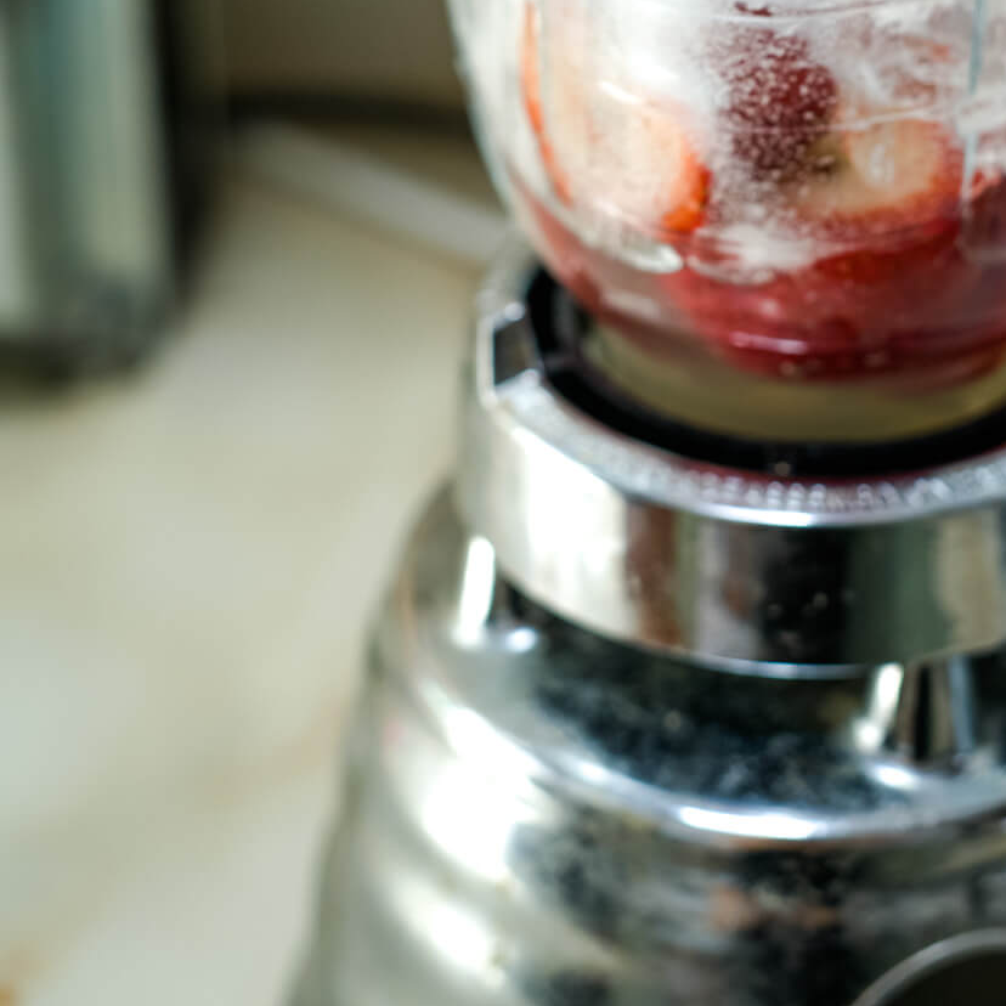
the sliced strawberry @ (609, 140) depth estimate (cm)	46.5
depth to the point at (942, 259) (cm)	46.1
Euclidean distance the sliced strawberry @ (609, 140) to the point at (960, 585) (cm)	7.8
